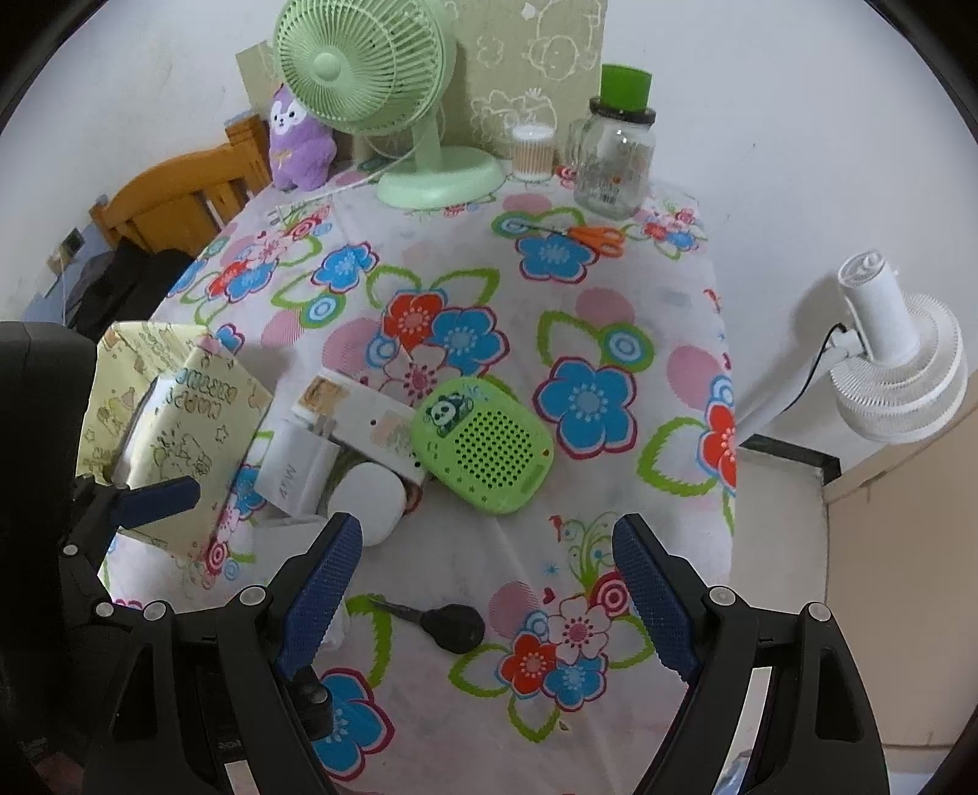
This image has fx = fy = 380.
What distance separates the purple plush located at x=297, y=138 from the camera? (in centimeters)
Roughly 39.5 cm.

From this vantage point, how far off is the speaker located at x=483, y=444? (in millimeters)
The depth is 242 mm.

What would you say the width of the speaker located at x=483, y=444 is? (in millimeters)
Close to 93 mm.

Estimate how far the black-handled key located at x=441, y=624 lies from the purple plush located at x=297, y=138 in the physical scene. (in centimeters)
About 63.2 cm.

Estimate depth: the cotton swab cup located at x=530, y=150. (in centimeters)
It's 38.9 cm away.

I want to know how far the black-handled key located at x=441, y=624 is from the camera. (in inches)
Roughly 8.0 in.

